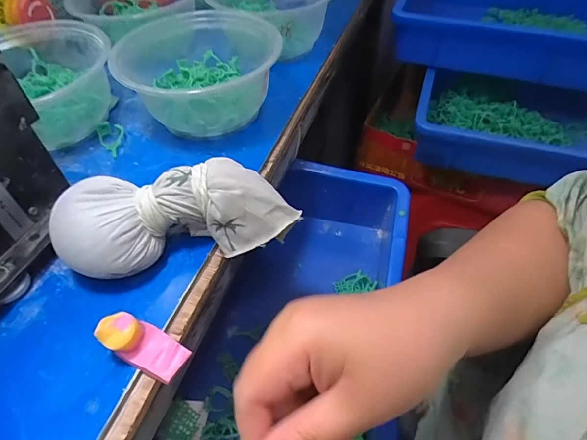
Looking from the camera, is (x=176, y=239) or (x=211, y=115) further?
(x=211, y=115)

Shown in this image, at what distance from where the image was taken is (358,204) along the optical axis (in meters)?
0.413

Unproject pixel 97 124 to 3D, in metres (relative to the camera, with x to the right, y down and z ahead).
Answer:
(-0.166, -0.080, 0.321)

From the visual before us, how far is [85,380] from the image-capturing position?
0.202 metres

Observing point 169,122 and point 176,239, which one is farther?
point 169,122

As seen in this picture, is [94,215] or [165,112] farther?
[165,112]

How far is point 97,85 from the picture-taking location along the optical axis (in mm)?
317

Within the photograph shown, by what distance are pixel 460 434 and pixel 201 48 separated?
15.00 inches

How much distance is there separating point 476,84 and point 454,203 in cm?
19.4

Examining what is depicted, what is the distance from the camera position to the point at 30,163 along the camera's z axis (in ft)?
0.775

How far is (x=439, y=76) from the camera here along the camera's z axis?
0.611 metres

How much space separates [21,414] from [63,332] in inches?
1.69

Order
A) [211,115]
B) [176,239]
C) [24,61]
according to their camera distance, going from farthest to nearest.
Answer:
[24,61], [211,115], [176,239]

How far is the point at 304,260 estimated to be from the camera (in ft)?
1.348

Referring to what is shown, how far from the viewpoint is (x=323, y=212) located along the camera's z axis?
43.2 cm

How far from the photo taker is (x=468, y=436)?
256mm

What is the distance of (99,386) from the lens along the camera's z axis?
0.656 feet

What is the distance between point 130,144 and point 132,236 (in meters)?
0.136

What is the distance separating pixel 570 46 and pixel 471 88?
0.142m

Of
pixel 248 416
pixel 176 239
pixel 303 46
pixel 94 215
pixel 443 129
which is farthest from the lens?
pixel 443 129

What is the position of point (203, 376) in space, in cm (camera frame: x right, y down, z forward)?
(-7.8, 13.6, 33.0)

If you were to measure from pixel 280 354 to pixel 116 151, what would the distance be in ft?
0.782

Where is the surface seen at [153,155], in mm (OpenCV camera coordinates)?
(-117, -54, 317)
